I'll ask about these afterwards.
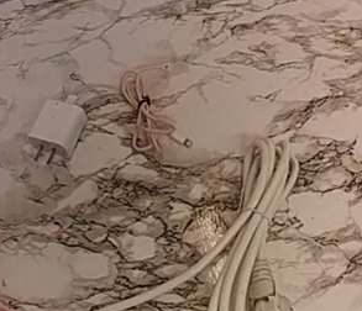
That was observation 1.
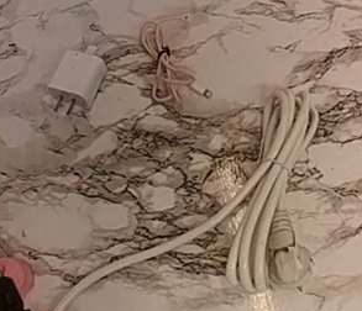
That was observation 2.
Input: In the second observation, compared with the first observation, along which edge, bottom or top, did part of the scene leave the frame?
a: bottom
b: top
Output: b
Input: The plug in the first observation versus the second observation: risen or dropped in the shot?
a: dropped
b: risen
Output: a
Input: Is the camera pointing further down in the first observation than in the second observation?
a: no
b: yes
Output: a
